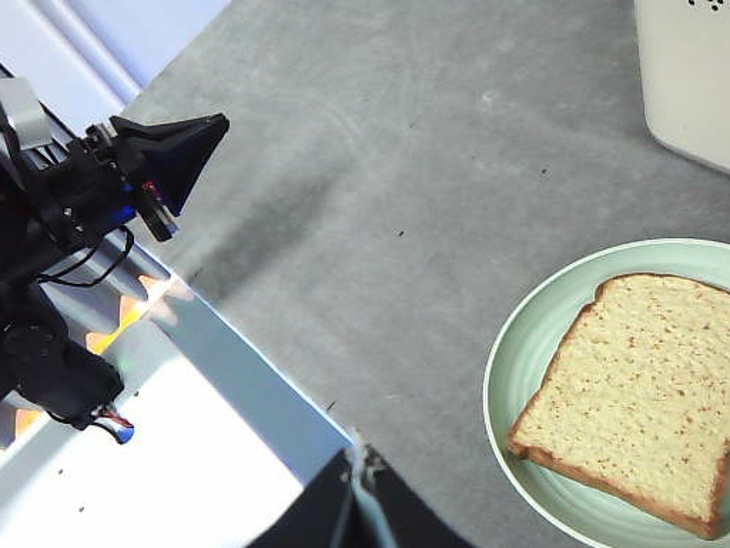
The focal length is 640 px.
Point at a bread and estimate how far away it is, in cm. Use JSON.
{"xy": [642, 407], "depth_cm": 36.2}
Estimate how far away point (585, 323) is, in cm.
39.9
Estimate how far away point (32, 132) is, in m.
0.39
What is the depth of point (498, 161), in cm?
51.7
